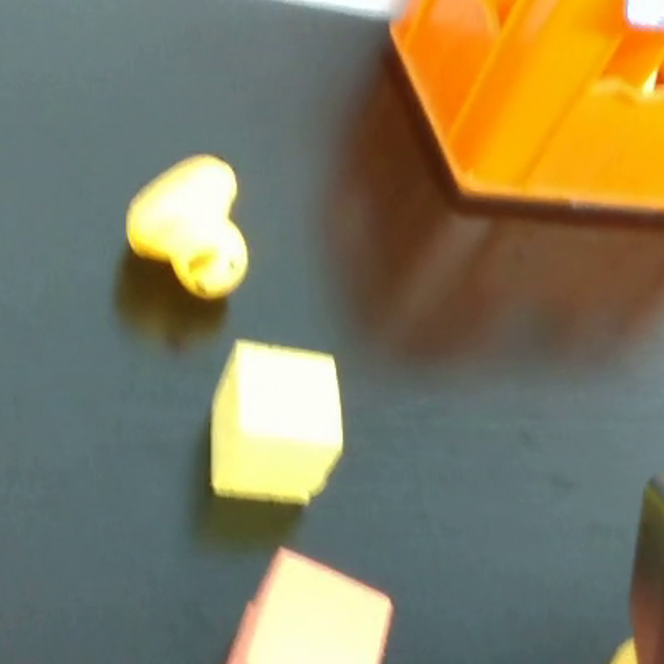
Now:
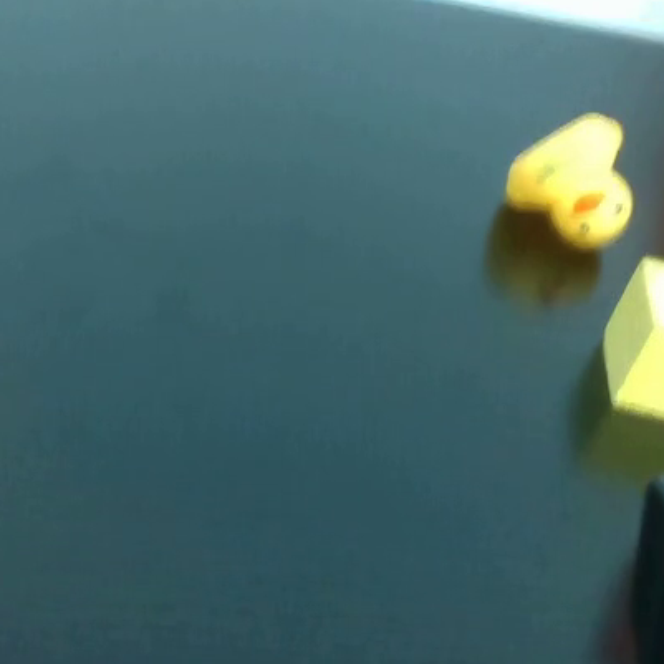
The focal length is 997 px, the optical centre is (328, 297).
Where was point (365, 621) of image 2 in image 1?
out of view
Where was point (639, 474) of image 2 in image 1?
[230, 569]
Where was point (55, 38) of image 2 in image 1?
out of view
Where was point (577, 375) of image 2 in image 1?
[180, 460]
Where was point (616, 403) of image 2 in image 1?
[217, 489]
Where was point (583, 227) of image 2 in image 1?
[199, 285]
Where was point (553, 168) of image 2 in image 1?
[167, 220]
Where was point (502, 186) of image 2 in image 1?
[126, 225]
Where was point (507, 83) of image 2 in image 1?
[144, 82]
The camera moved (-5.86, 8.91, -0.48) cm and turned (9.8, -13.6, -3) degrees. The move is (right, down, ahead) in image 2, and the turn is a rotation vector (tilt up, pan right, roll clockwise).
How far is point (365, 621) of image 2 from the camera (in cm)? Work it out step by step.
In image 1: out of view, so can't triangulate
Estimated depth ≈ 25.0 cm
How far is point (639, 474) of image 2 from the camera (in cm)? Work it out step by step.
In image 1: (230, 569)
Lens distortion: small
With the camera's turn undone = (230, 569) rotated by (-9.8, 13.6, 3) degrees = (450, 765)
Parallax in y = 765 − 474 = 291 px
Pixels from centre = 765 − 297 = 468 px
Depth = (focal length × move down − pixels from centre × move ahead) ÷ parallax = (997 × 8.91 − 468 × (-0.48)) ÷ 291 = (8883.27 − (-224.64)) ÷ 291 = 9107.91 ÷ 291 = 31.3 cm
